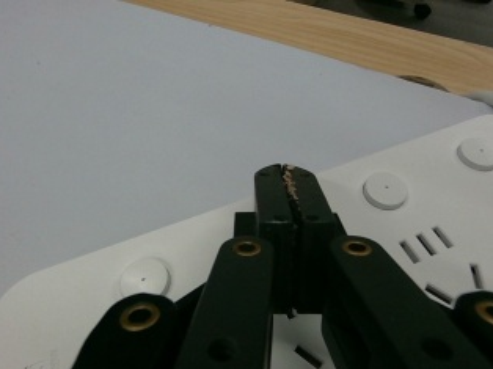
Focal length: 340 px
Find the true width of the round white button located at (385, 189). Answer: 0.5 inches
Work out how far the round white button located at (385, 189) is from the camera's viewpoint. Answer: 4.6 inches
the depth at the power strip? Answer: 4.5 inches
